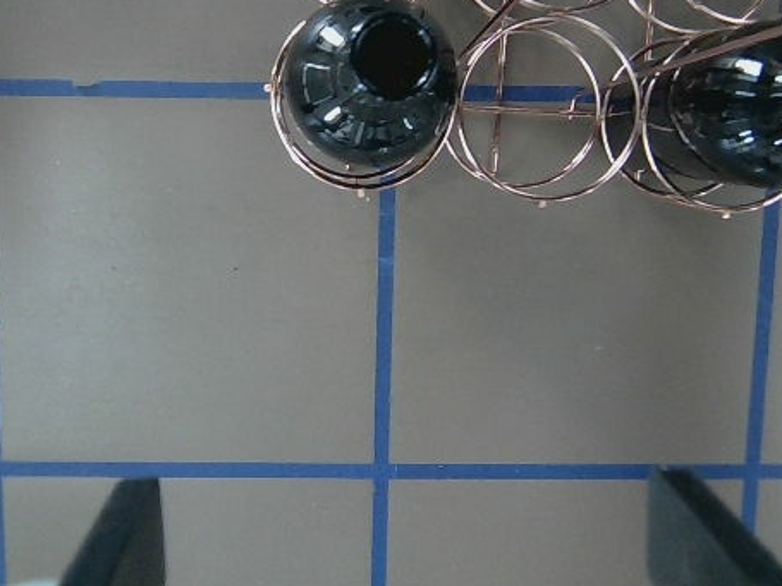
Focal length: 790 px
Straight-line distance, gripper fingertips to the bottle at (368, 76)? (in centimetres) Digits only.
11.4

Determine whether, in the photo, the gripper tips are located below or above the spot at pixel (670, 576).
above

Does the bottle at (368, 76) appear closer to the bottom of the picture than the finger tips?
no

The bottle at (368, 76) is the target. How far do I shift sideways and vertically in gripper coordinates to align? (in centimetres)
left: 0.4 and up: 8.6

